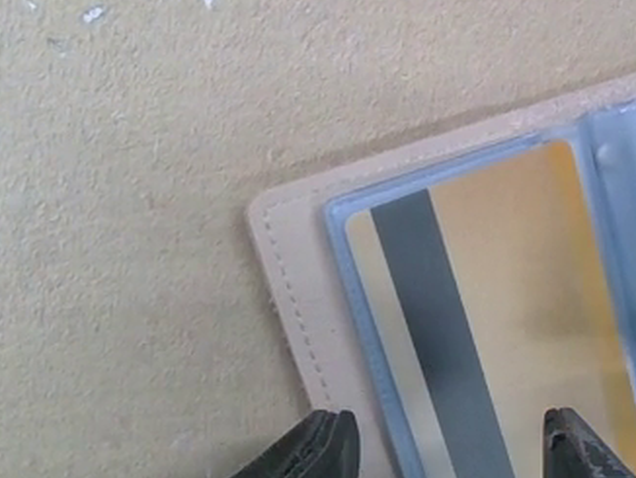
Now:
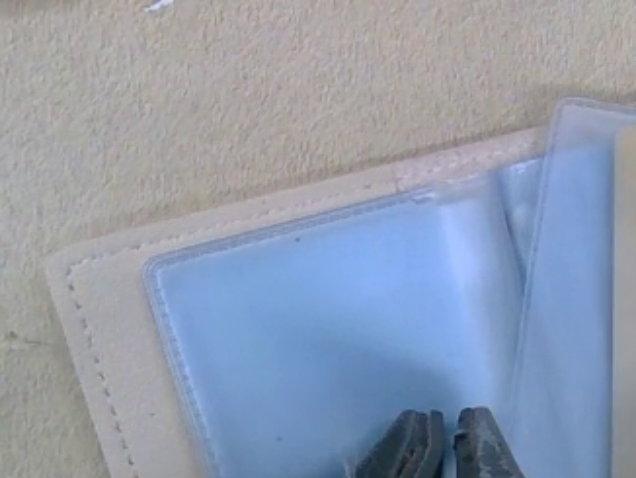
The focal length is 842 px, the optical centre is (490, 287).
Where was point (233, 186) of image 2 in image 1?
[560, 102]
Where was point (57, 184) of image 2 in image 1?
[448, 78]
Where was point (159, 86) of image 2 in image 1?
[524, 17]
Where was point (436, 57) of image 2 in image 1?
out of view
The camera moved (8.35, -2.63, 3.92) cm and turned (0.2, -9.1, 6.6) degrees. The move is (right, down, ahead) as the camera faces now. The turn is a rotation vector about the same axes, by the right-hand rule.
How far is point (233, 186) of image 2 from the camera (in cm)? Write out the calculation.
In image 1: (560, 102)
Lens distortion: small
Without the rotation = (560, 102) rotated by (-0.2, 9.1, -6.6) degrees = (675, 86)
Parallax in x = 675 - 233 = 442 px
Pixels from centre = 675 - 490 = 185 px
Depth = (focal length · move right - pixels from centre · move ahead) / parallax = (842 · 8.35 - 185 · 3.92) / 442 = (7030.7 - 725.2) / 442 = 6305.5 / 442 = 14.3 cm
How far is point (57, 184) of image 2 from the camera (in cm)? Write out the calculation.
In image 1: (448, 78)
Lens distortion: small
Without the rotation = (448, 78) rotated by (-0.2, 9.1, -6.6) degrees = (558, 79)
Parallax in x = 558 - 57 = 501 px
Pixels from centre = 558 - 490 = 68 px
Depth = (focal length · move right - pixels from centre · move ahead) / parallax = (842 · 8.35 - 68 · 3.92) / 501 = (7030.7 - 266.56) / 501 = 6764.14 / 501 = 13.5 cm
